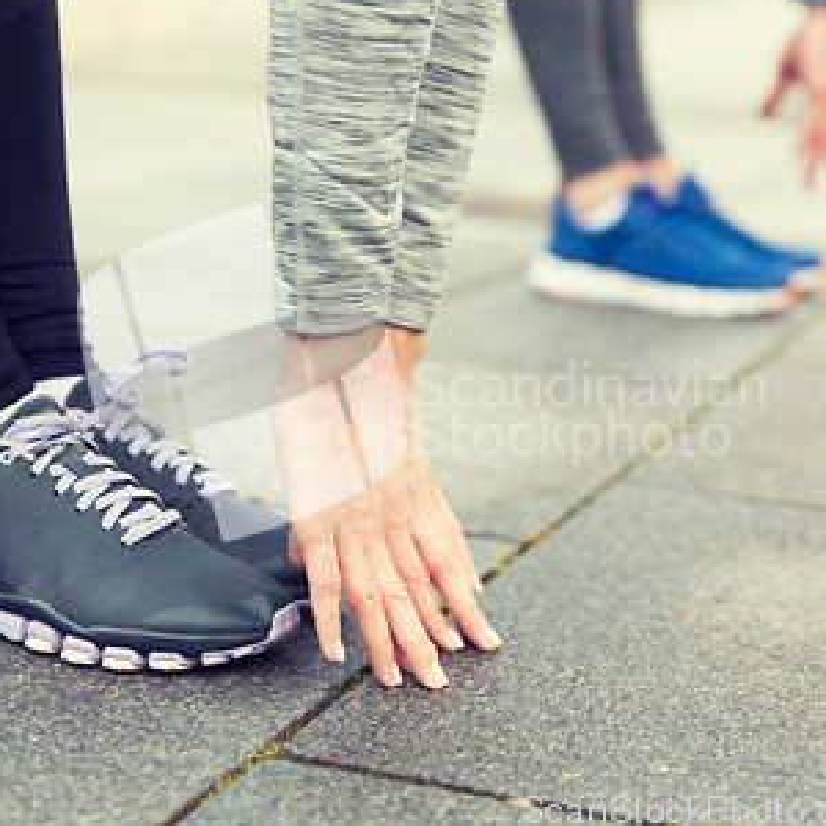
**How far does the black sneaker at (56, 554) sit from the shoe sole at (37, 629)?**
Around 4.2 cm.

**Can you tell me whether the blue running shoe at (662, 268) or the shoe sole at (37, 629) is closer to the camera?**
The shoe sole.

**Give the depth of the black sneaker at (56, 554) relative to the camera.**
Around 119.6 cm.

